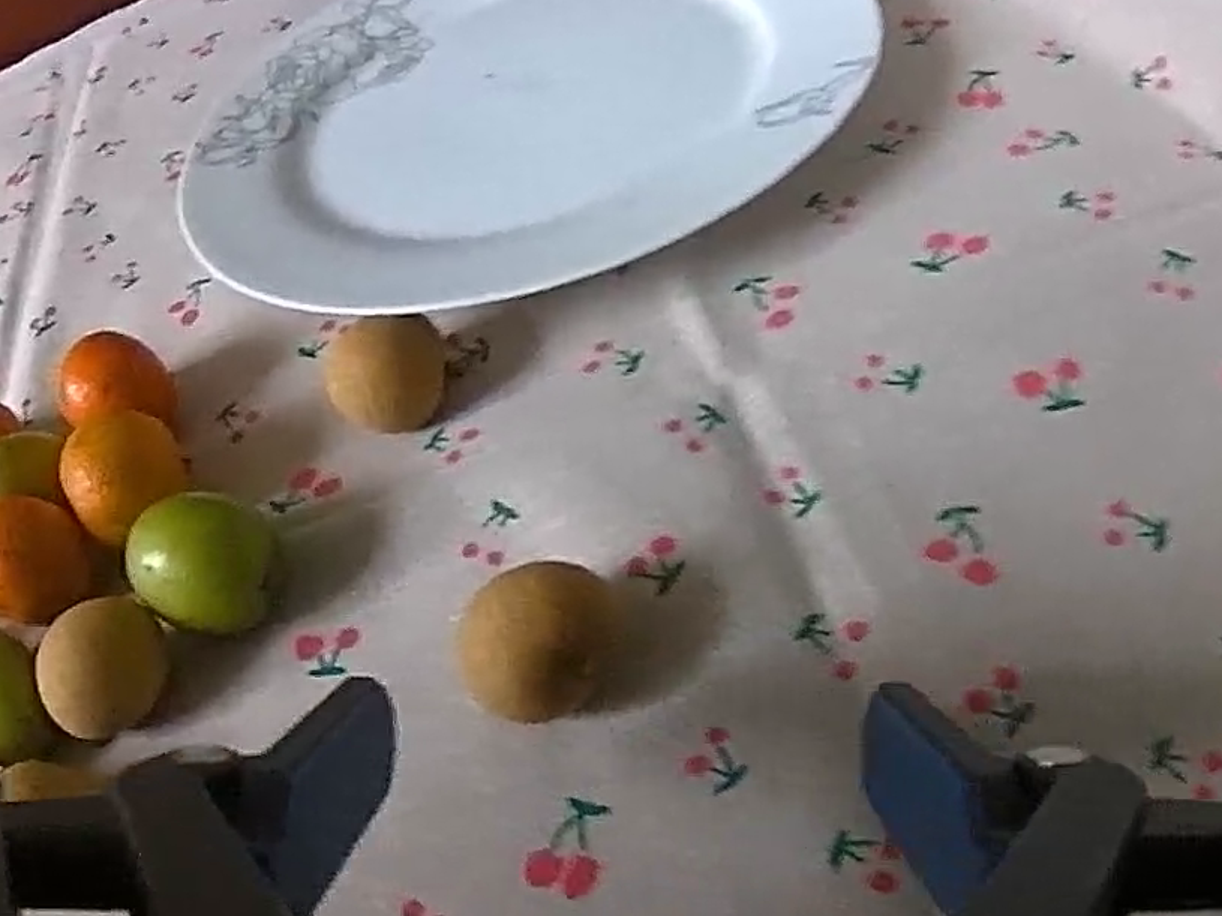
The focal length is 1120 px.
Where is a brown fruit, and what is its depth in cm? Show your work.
Location: (536, 640)
Endpoints: (507, 719), (570, 562)
Size in pixels = sqrt((570 - 507)^2 + (719 - 562)^2) = 169 px
True size ≈ 2.9 cm
Depth = focal length * true size / size in pixels = 1120 * 2.9 / 169 = 19.2 cm
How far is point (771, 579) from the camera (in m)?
0.201
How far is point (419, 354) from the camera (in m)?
0.239
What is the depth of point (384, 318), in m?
0.241
